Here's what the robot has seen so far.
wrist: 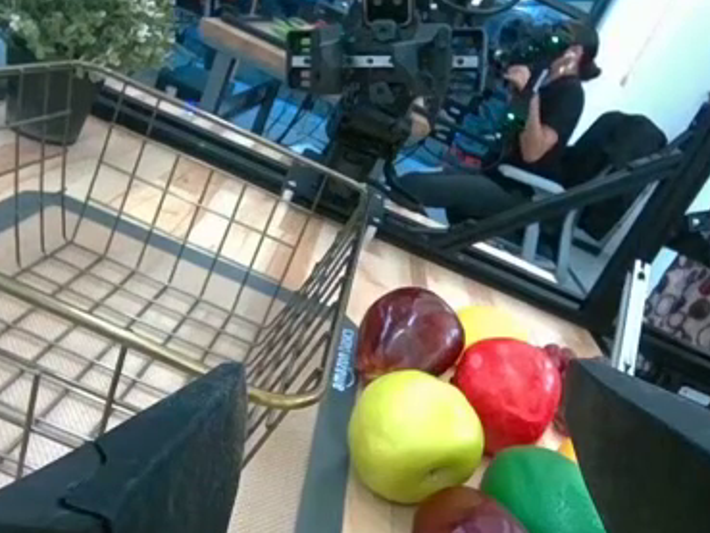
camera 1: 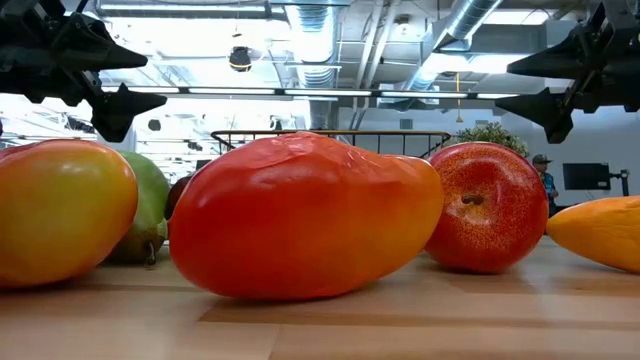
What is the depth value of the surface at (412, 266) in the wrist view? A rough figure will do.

Roughly 0.75 m.

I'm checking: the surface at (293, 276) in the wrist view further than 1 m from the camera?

No.

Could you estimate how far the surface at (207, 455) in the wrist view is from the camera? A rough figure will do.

Roughly 0.08 m.

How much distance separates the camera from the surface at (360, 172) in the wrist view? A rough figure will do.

Roughly 0.72 m.

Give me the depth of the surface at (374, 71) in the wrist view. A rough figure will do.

Roughly 0.56 m.

